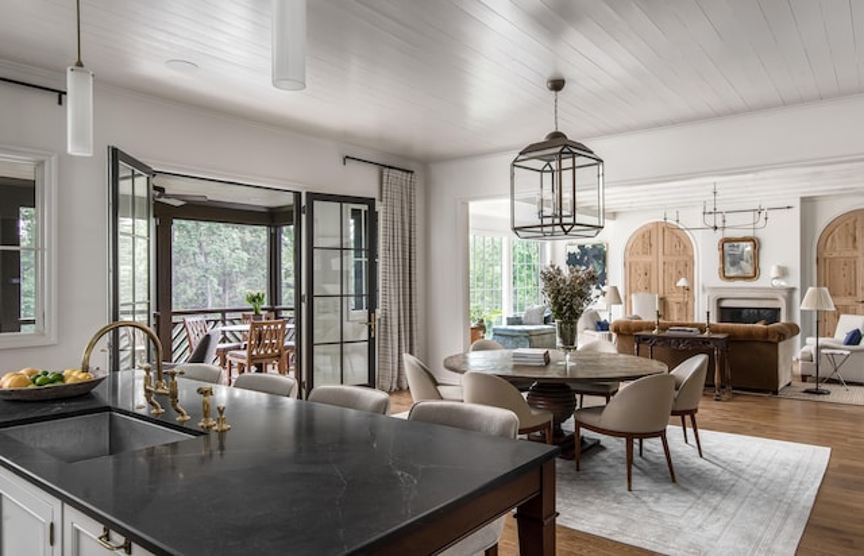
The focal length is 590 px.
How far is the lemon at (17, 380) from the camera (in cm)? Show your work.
Endpoints: (0, 381), (31, 381)
True size ~ 12.3 cm
Size in pixels = 31 - 0 = 31 px
Distance from the camera = focal length * true size / size in pixels = 590 * 12.3 / 31 = 234.1 cm
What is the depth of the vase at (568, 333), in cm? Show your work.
Endpoints: (567, 320), (567, 350)
True size ~ 21.3 cm
Size in pixels = 350 - 320 = 30 px
Distance from the camera = focal length * true size / size in pixels = 590 * 21.3 / 30 = 418.9 cm
